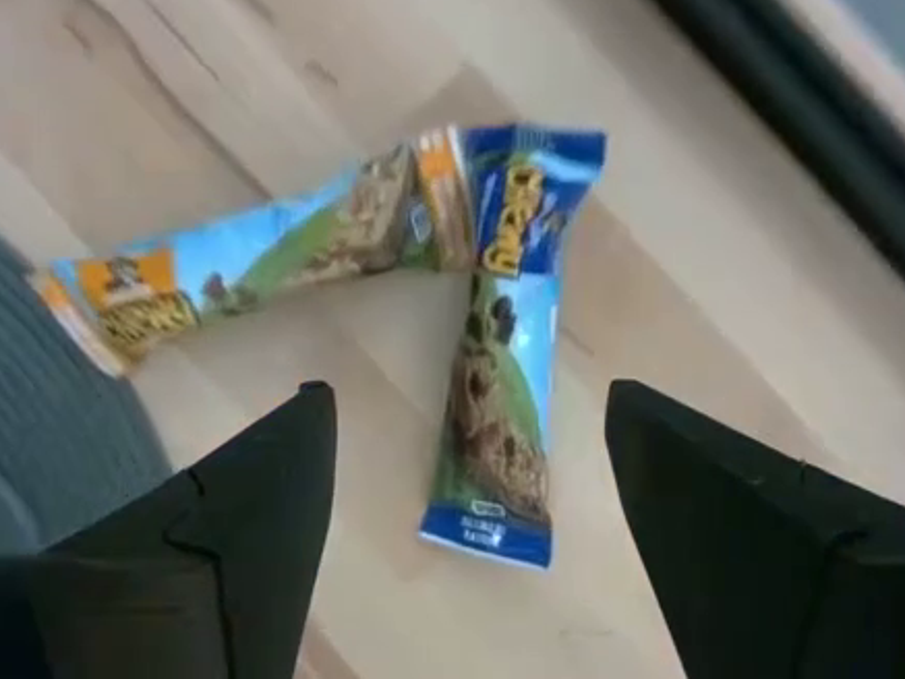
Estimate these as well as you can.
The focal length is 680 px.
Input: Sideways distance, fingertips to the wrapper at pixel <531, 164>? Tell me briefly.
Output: Roughly 20 mm right.
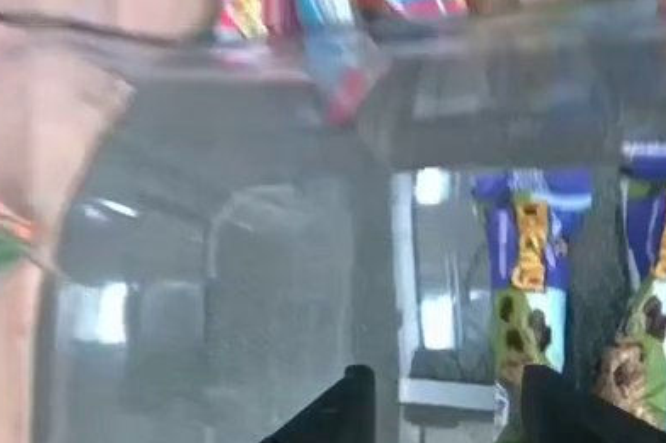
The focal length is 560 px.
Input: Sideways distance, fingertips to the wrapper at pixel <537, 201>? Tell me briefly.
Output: Roughly 34 mm right.
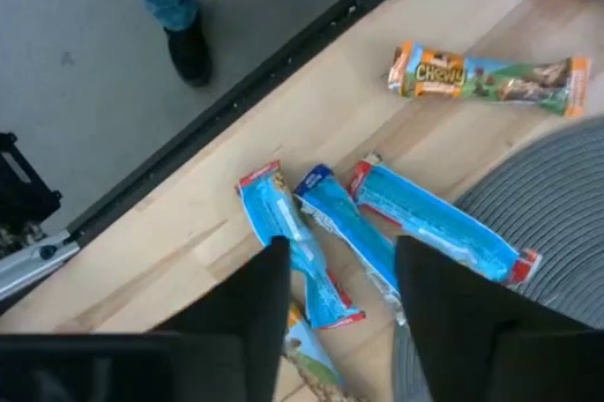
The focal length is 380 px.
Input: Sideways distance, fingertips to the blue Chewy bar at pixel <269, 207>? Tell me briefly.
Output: Roughly 41 mm left.
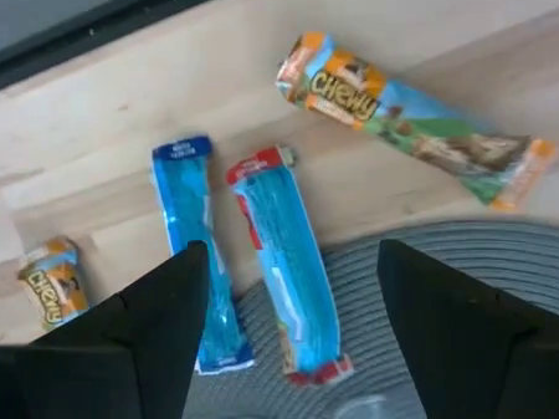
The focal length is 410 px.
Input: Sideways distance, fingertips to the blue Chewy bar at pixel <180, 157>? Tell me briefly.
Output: Roughly 55 mm left.
